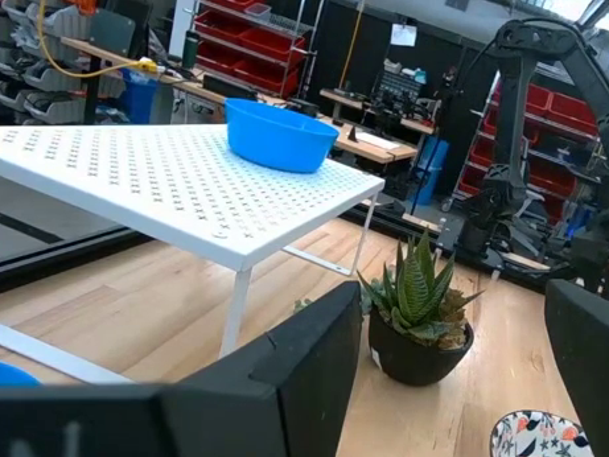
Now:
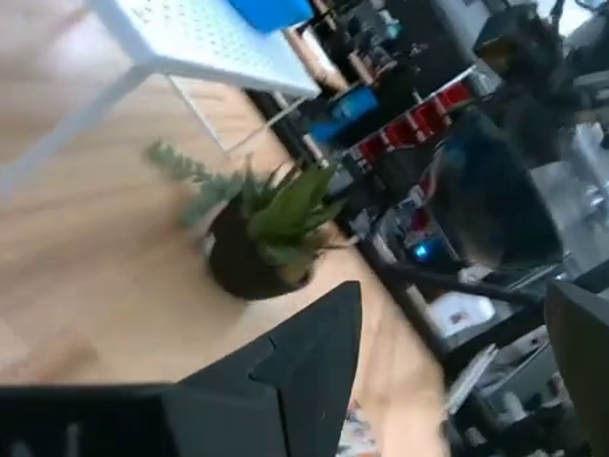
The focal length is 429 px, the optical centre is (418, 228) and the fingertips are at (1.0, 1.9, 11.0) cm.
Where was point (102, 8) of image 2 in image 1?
[194, 248]
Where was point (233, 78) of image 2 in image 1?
[317, 221]
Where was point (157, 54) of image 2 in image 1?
[246, 254]
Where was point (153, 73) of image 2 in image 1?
[252, 265]
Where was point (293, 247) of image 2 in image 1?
[436, 320]
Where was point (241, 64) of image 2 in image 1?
[317, 207]
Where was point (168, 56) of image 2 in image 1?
[253, 249]
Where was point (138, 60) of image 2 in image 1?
[235, 268]
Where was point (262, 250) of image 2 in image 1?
[414, 337]
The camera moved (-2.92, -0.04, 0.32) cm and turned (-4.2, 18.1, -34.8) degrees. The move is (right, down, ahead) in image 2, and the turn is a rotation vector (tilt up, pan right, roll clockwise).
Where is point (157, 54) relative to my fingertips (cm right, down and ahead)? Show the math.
Same point in image 1: (246, 254)
Lens distortion: small
Without the rotation = (246, 254) rotated by (4.2, -18.1, 34.8) degrees = (97, 56)
Disparity in x = 97 - 157 = -60 px
Pixels from centre = 97 - 418 = -321 px
Depth = (focal length * move right - pixels from centre * move ahead) / disparity = (429 * (-2.92) - (-321) * 0.32) / (-60) = (-1252.68 - (-102.72)) / (-60) = -1149.96 / (-60) = 19.2 cm
Right of the camera ≈ -11.8 cm
Down from the camera ≈ -7.9 cm
Offset = (right, down, depth) - fingertips = (-11.8, -7.9, 19.2) - (1.0, 1.9, 11.0) = (-12.8, -9.8, 8.2) cm
Between the fingers? no
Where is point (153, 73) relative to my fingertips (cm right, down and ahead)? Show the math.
Same point in image 1: (252, 265)
Lens distortion: small
Without the rotation = (252, 265) rotated by (4.2, -18.1, 34.8) degrees = (96, 71)
Disparity in x = 96 - 153 = -57 px
Pixels from centre = 96 - 418 = -322 px
Depth = (focal length * move right - pixels from centre * move ahead) / disparity = (429 * (-2.92) - (-322) * 0.32) / (-57) = (-1252.68 - (-103.04)) / (-57) = -1149.64 / (-57) = 20.2 cm
Right of the camera ≈ -12.6 cm
Down from the camera ≈ -7.4 cm
Offset = (right, down, depth) - fingertips = (-12.6, -7.4, 20.2) - (1.0, 1.9, 11.0) = (-13.6, -9.3, 9.2) cm
Between the fingers? no
